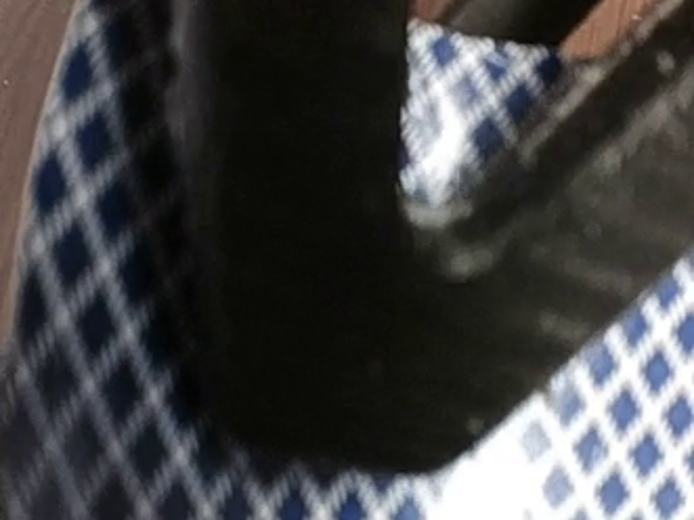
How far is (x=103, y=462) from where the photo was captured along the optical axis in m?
0.04

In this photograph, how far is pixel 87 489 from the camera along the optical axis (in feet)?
0.14

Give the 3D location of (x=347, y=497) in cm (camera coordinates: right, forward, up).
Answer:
(0.0, 4.2, -1.5)

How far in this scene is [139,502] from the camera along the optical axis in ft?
0.14

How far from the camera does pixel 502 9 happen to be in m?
0.07

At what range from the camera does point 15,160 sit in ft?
1.10

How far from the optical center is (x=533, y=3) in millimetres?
71

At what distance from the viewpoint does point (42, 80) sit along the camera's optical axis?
34.5cm

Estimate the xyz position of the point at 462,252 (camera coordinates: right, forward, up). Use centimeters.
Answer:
(0.5, 3.2, 0.0)

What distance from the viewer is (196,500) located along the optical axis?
0.04 m

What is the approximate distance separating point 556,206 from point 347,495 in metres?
0.02

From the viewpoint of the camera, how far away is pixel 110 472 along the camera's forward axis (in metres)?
0.04

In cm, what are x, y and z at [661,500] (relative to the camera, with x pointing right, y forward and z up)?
(2.1, 4.1, -1.6)
